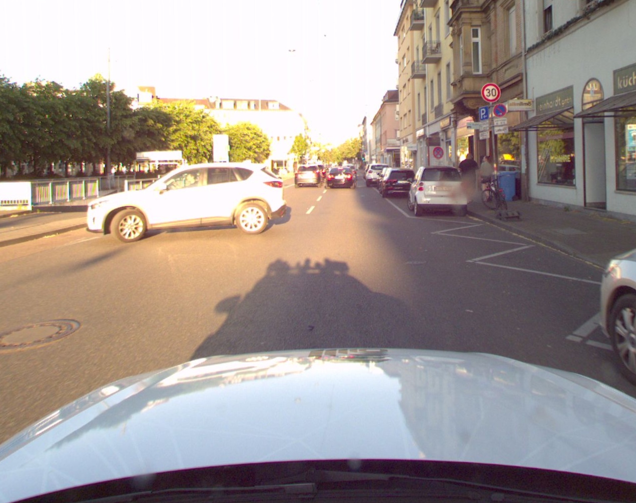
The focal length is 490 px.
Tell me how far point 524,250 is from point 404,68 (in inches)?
1847

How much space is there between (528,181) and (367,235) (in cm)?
863

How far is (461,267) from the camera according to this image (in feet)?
24.3

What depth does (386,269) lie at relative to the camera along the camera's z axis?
7384mm

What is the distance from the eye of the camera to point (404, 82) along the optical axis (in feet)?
163

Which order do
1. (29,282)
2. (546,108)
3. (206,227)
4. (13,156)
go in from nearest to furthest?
1. (29,282)
2. (206,227)
3. (546,108)
4. (13,156)

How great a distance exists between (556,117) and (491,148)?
528cm

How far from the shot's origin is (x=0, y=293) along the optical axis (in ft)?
22.4

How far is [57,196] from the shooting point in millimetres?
21744

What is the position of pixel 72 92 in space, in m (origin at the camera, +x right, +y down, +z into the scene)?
(-18.66, -11.96, 36.45)

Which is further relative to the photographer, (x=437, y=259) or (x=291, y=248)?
(x=291, y=248)

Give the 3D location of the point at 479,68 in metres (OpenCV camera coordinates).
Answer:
(7.29, -8.03, 20.41)

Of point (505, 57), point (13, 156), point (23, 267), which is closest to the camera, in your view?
point (23, 267)

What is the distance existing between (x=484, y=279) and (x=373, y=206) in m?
12.7

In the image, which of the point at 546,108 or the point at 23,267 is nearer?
the point at 23,267

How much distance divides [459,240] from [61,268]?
7.42 meters

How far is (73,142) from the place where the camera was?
33.5m

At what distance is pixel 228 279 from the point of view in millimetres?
7022

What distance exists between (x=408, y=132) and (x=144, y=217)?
4175 cm

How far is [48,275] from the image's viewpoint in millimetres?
7971

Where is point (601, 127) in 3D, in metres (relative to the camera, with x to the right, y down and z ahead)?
(7.71, -3.28, 12.44)

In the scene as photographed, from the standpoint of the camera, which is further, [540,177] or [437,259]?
[540,177]

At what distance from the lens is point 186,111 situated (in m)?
45.6
